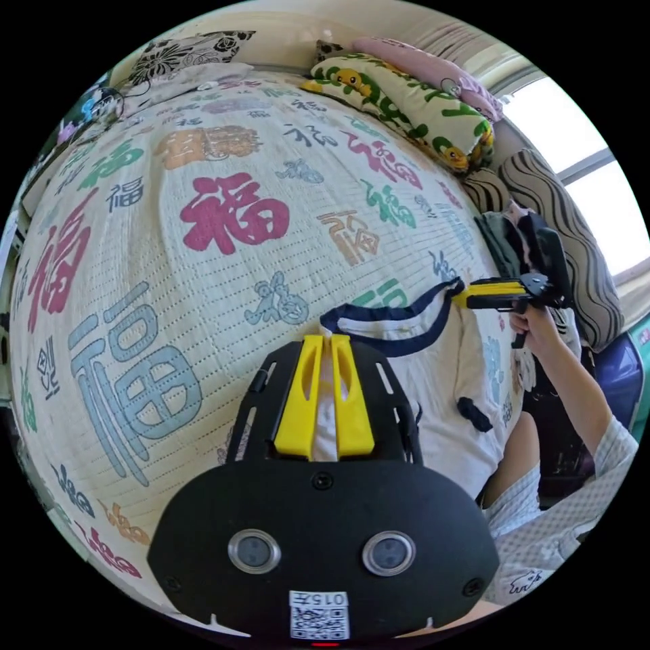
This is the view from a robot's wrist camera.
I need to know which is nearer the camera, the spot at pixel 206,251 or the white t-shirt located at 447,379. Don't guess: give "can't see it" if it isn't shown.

spot at pixel 206,251

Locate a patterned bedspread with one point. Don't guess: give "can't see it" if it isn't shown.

223,217

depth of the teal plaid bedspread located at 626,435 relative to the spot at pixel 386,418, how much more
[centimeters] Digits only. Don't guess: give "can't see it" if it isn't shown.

can't see it

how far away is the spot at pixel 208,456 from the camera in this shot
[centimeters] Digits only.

11.0

